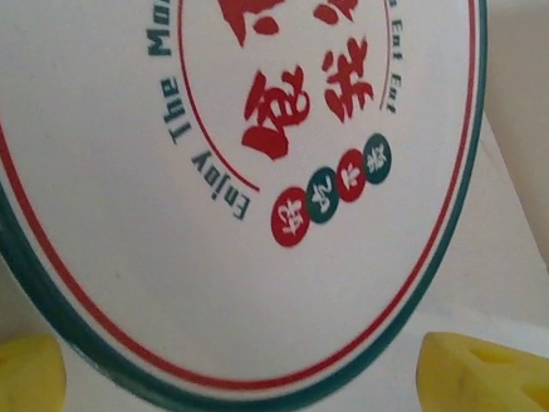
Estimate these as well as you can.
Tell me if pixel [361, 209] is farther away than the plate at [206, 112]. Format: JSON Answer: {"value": true}
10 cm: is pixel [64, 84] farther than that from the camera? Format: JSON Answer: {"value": false}
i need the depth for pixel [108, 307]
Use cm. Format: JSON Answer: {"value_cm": 8.7}
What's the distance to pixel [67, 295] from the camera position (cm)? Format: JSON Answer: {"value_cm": 7.9}
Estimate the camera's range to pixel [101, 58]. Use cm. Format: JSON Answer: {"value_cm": 8.8}
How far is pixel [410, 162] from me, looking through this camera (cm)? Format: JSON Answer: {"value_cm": 17.4}
